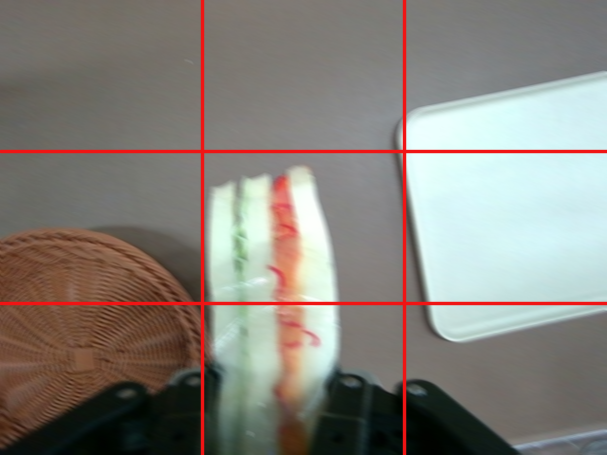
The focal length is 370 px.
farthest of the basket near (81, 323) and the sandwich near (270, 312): The basket.
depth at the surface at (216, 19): 39.4cm.
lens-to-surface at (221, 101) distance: 40.0cm.
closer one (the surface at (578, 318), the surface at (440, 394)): The surface at (440, 394).
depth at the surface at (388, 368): 42.7cm.
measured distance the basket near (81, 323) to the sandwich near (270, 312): 35.8cm.
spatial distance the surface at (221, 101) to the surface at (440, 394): 37.2cm.
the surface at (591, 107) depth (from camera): 41.0cm.
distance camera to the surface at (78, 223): 40.4cm.
